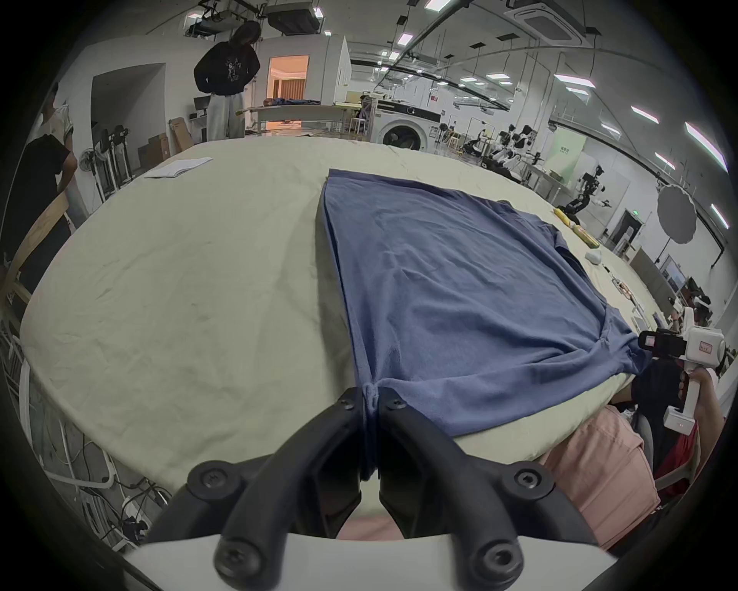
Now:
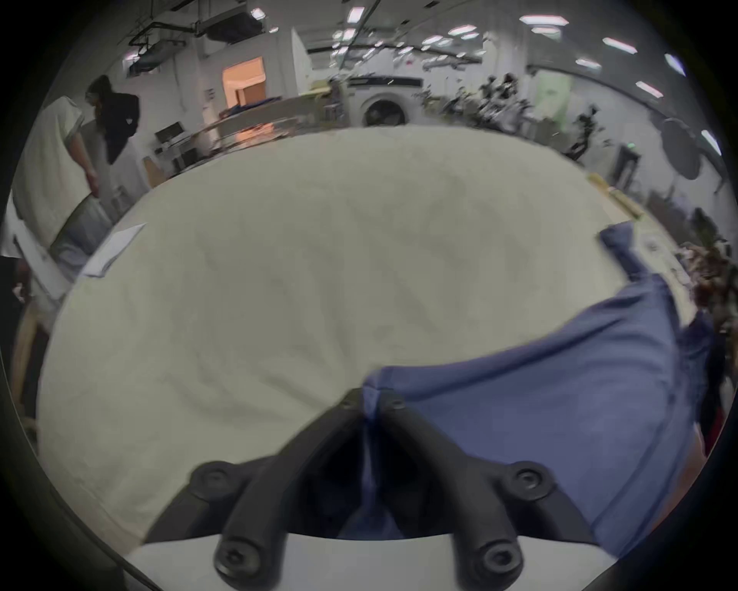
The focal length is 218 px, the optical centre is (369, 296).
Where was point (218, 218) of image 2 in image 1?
[277, 166]
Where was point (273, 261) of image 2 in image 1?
[312, 185]
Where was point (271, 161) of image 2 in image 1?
[310, 148]
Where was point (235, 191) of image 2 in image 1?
[286, 157]
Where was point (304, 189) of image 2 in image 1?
[331, 166]
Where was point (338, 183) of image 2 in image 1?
[351, 167]
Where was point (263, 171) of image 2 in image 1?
[305, 152]
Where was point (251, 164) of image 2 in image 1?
[295, 147]
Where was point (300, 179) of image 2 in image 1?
[329, 161]
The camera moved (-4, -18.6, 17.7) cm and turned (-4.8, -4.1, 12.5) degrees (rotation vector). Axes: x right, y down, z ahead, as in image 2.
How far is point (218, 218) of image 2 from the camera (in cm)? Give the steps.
Match in image 1: (277, 166)
Lens distortion: too large to triangulate
Depth by eye ≈ 25.4 cm
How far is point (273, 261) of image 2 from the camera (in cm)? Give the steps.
Match in image 1: (312, 185)
Lens distortion: too large to triangulate
Depth by eye ≈ 19.1 cm
